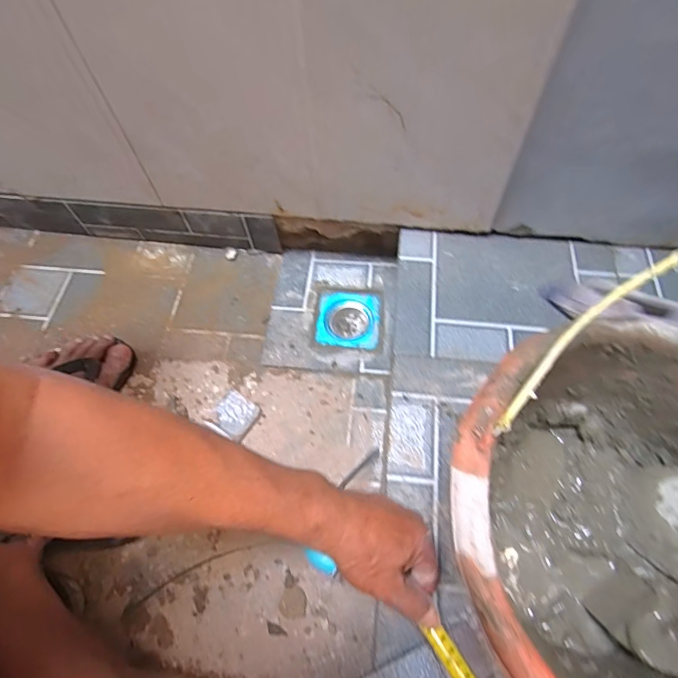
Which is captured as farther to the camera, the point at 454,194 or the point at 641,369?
the point at 454,194

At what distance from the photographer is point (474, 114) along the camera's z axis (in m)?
0.485

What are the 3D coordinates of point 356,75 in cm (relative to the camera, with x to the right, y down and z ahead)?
(1.9, -28.3, 46.4)

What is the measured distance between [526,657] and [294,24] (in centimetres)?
56.2

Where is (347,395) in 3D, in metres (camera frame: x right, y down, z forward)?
(0.013, 0.081, 0.621)

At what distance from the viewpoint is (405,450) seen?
0.501 metres

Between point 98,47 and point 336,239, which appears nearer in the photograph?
point 98,47

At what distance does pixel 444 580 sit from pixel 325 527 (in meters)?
0.181

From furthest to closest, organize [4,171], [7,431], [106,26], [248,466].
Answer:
[4,171] > [106,26] > [248,466] > [7,431]

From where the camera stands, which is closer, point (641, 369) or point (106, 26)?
point (641, 369)

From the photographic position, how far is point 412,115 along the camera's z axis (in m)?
0.494

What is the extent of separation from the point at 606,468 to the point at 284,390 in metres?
0.404

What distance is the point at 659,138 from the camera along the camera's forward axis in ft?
1.613

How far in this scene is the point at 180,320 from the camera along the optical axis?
689mm

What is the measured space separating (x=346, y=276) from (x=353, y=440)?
0.279m

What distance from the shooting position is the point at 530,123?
1.602 feet

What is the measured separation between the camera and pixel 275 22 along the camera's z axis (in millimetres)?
446

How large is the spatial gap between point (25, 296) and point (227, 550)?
1.770ft

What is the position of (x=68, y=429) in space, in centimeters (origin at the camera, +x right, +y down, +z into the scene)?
(-15.9, 5.3, 25.3)

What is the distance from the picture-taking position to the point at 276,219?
68.1 centimetres

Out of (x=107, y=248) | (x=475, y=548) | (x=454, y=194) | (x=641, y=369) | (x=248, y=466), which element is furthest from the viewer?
(x=107, y=248)

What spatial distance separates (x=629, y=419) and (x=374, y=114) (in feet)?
1.393

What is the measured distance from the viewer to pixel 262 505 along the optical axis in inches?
12.42
